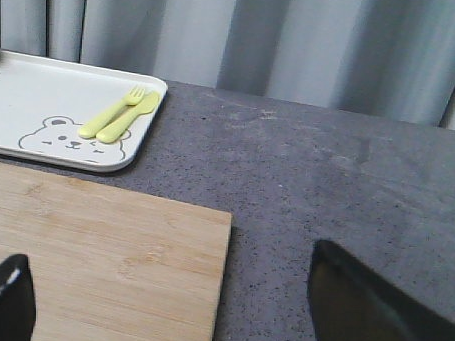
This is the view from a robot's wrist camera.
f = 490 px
How far are the gripper fingertips from the wooden cutting board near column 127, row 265? Answer in cm. No need to be exact. Return JSON. Answer: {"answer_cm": 25}
